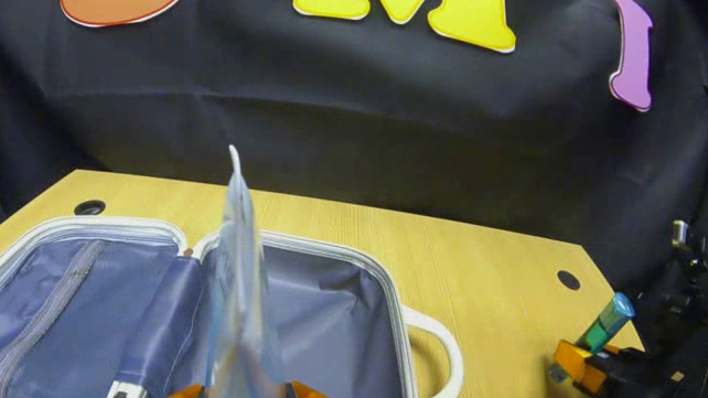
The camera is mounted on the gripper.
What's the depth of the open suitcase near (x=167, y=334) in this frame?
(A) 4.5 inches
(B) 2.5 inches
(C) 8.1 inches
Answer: C
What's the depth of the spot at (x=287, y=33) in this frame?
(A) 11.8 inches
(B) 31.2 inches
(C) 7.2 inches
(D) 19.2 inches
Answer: D
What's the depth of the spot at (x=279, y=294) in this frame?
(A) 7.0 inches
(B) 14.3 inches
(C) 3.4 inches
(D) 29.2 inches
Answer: B
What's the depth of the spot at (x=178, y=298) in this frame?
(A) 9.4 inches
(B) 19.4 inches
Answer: A
